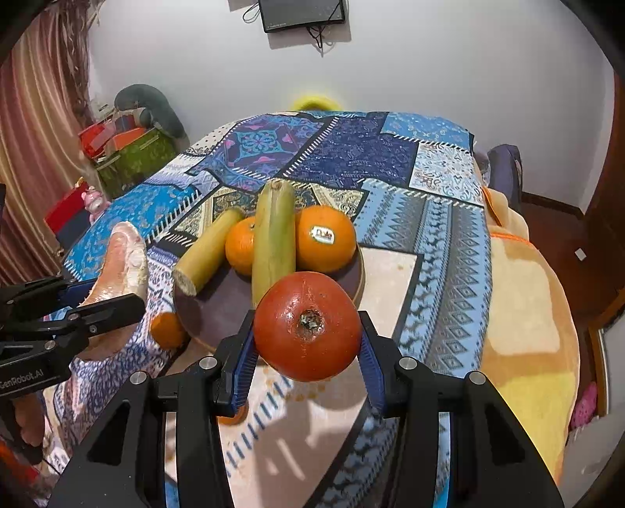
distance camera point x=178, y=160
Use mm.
474 millimeters
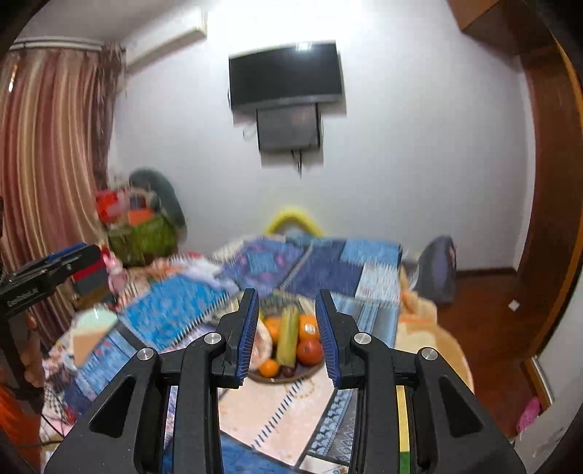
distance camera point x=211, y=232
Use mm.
1731 millimeters
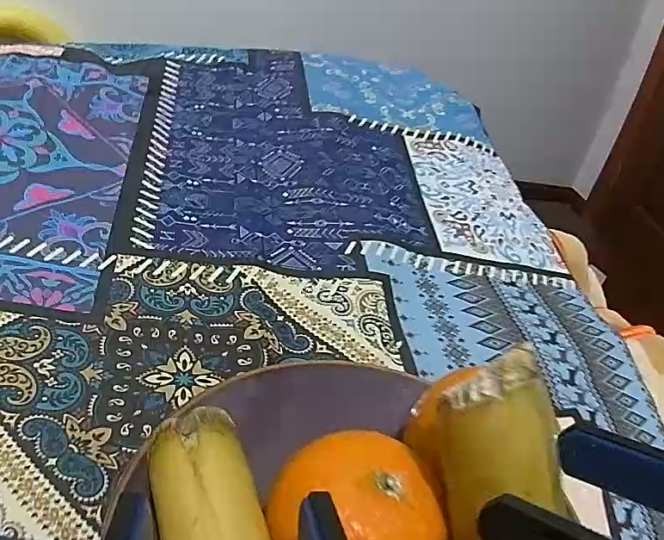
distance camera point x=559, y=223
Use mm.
1967 millimeters
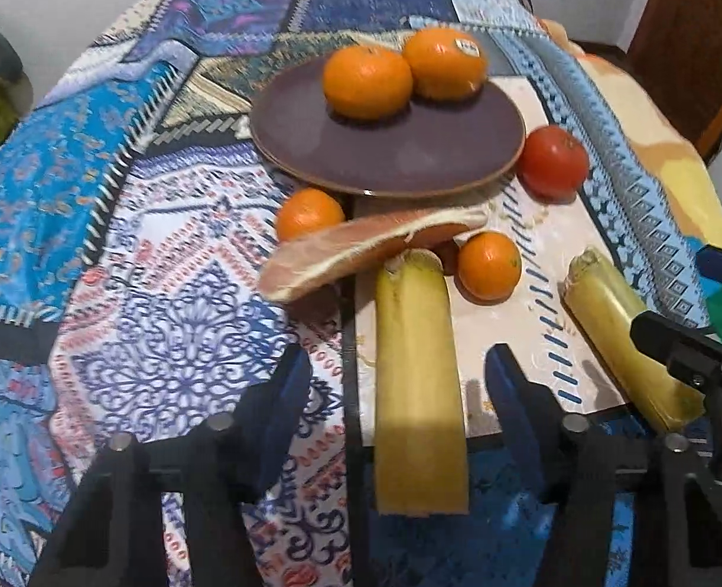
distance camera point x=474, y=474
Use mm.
135 millimeters
